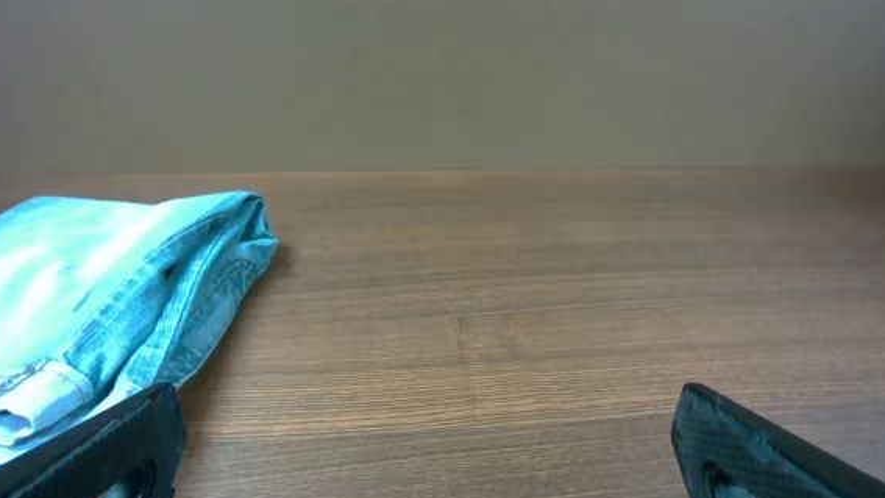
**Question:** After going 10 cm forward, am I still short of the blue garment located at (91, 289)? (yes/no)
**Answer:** yes

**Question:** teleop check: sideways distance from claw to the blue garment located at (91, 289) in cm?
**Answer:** left 21.9 cm

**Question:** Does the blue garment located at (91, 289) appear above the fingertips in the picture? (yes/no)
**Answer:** yes

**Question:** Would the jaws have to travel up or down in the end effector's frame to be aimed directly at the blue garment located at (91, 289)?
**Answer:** down

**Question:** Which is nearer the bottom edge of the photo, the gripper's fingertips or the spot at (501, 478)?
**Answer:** the spot at (501, 478)

